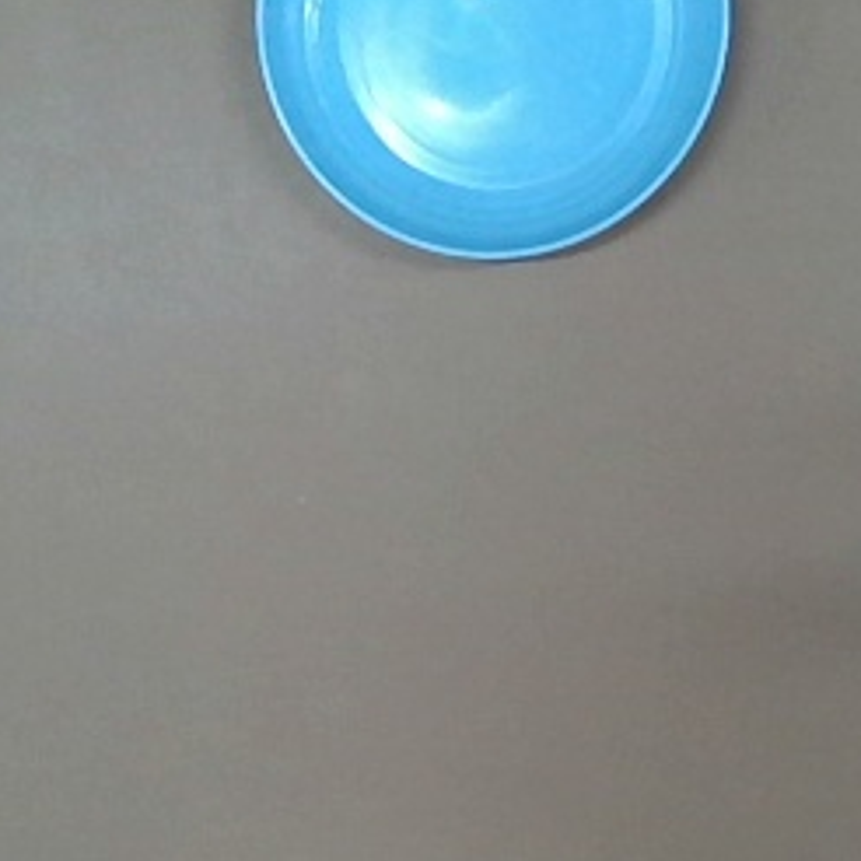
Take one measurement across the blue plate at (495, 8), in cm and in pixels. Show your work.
True size ≈ 20.0 cm
Edges: (257, 14), (729, 14)
Apparent size = 729 - 257 = 472 px
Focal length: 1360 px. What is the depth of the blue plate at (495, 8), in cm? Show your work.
Depth = focal length * true size / apparent size = 1360 * 20.0 / 472 = 57.6 cm
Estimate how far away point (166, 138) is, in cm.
60.7
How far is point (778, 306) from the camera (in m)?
0.608
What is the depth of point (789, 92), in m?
0.593
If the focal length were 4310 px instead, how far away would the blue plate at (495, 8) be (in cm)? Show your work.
Depth = focal length * true size / apparent size = 4310 * 20.0 / 472 = 182.6 cm
